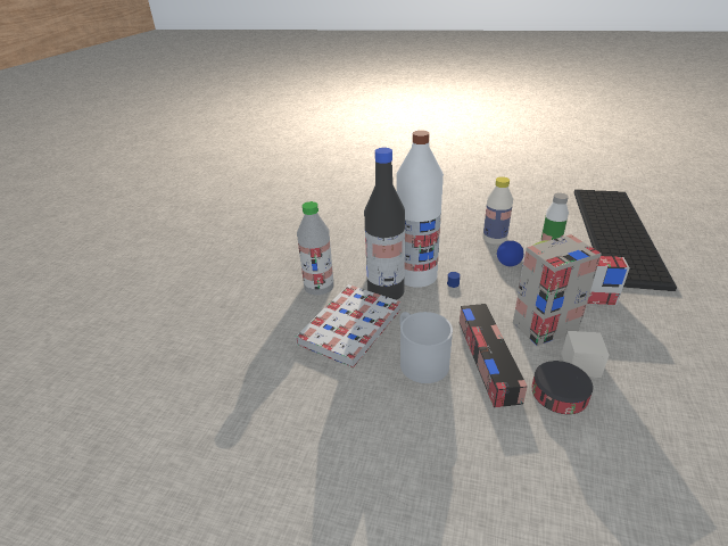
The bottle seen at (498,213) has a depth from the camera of 108.1cm.
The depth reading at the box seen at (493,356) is 77.1cm.
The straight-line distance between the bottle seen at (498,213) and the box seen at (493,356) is 42.1cm.
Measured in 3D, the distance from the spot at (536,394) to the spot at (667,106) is 174.1cm.
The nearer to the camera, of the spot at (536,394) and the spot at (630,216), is the spot at (536,394).
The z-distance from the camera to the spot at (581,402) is 70.7cm.
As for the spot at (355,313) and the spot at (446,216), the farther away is the spot at (446,216).
